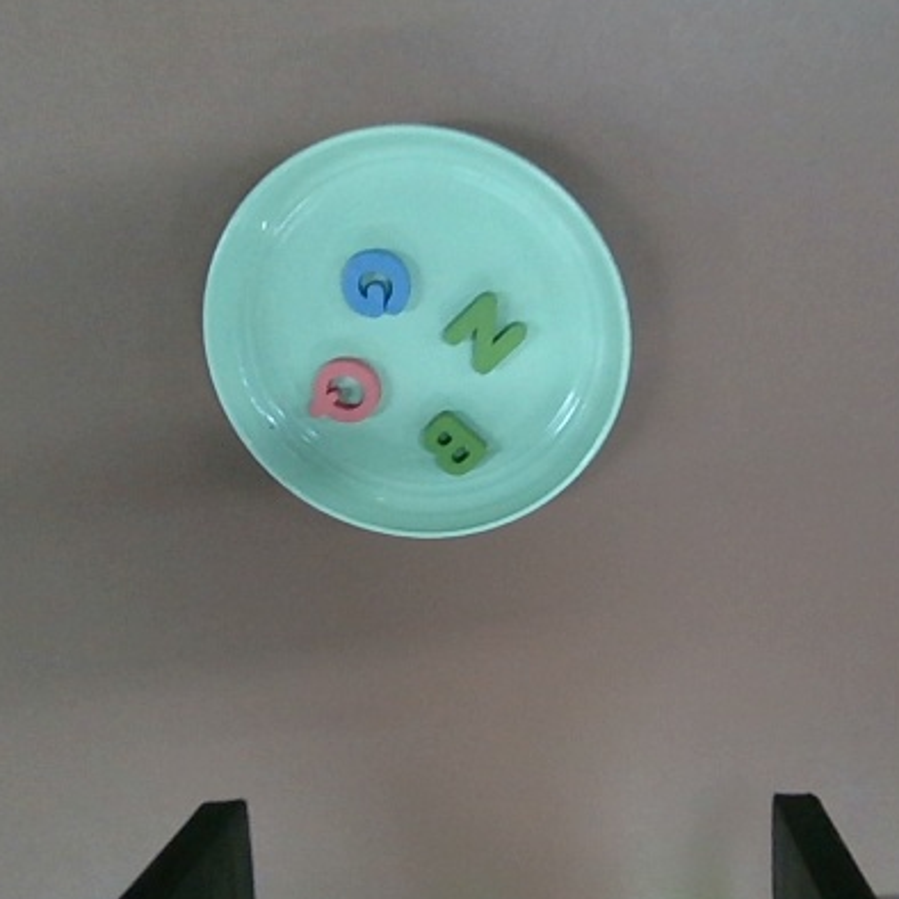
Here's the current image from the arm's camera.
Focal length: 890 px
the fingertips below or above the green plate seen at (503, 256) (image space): below
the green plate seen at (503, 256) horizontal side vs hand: left
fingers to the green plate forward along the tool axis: 0.270 m
